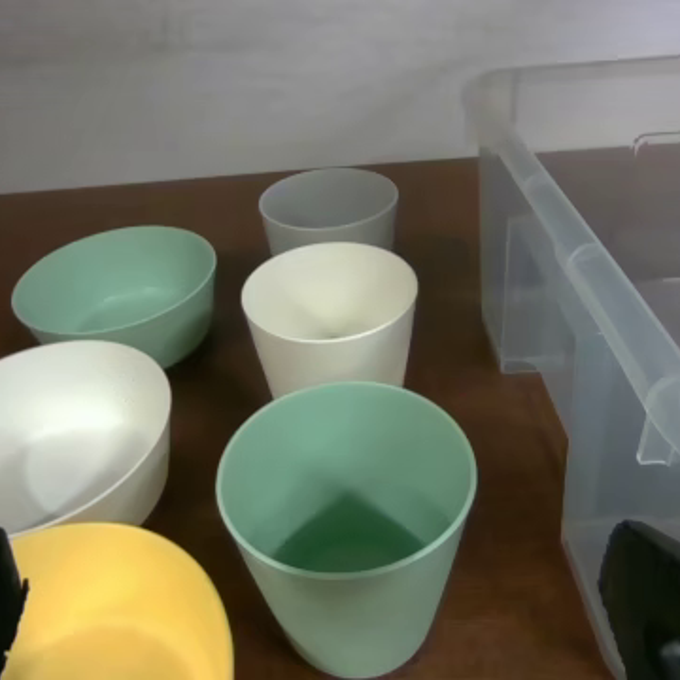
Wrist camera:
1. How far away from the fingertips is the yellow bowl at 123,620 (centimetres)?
17.2
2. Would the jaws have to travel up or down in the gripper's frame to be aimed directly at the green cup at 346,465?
down
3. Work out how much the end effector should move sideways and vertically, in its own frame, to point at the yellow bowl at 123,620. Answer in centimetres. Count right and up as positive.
[-7.4, -12.6]
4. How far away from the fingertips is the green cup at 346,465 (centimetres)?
13.8
